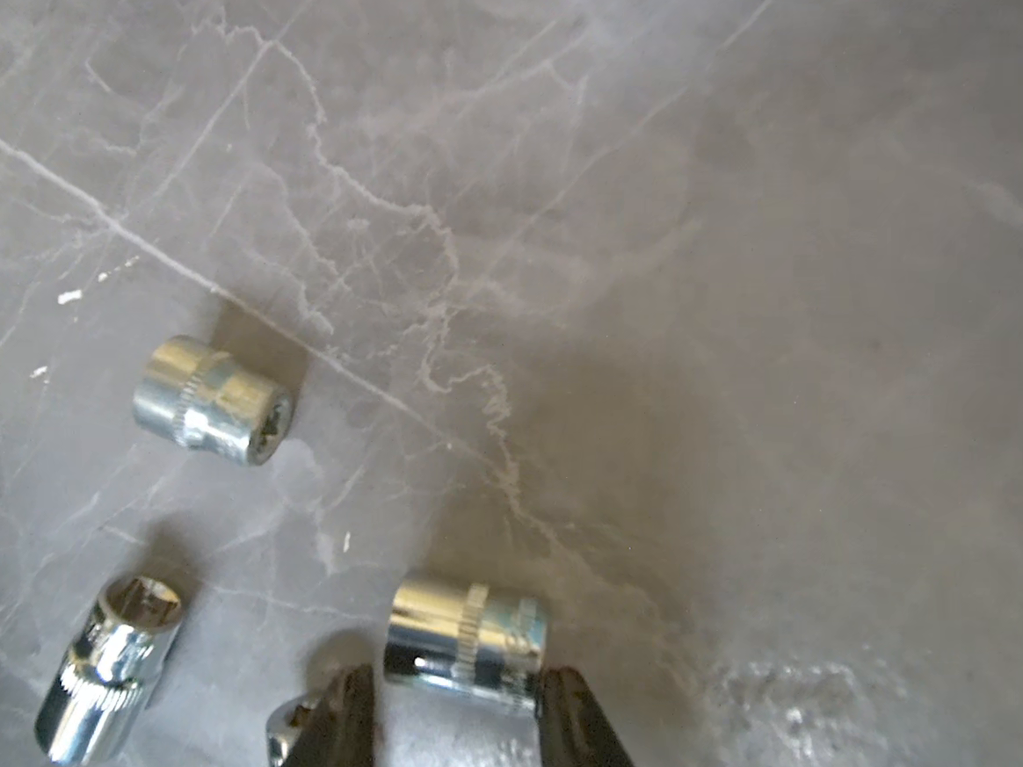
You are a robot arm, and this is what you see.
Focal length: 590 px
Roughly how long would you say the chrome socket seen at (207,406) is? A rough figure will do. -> about 3 centimetres
